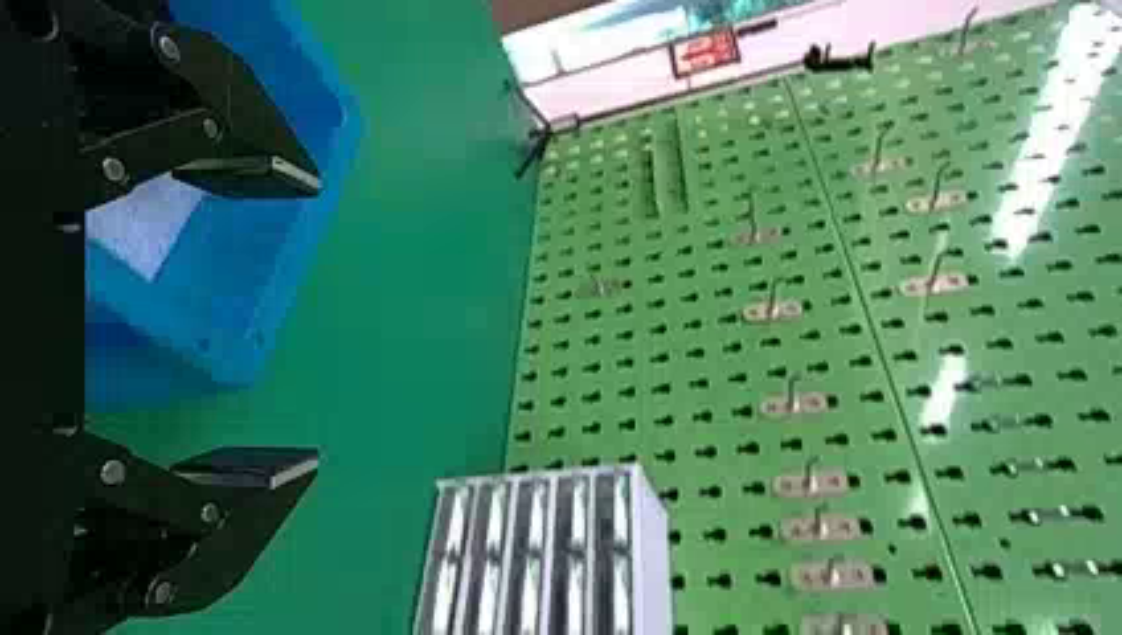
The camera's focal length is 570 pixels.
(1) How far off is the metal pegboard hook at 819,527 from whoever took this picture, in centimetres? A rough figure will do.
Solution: The camera is 61 cm from the metal pegboard hook at 819,527.
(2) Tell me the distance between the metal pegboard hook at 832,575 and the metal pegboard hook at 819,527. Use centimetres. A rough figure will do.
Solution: I'd say 5 cm.
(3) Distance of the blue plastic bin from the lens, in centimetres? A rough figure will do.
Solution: Around 31 cm.
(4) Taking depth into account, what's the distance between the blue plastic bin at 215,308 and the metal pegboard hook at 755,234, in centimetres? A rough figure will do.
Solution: They're about 76 cm apart.
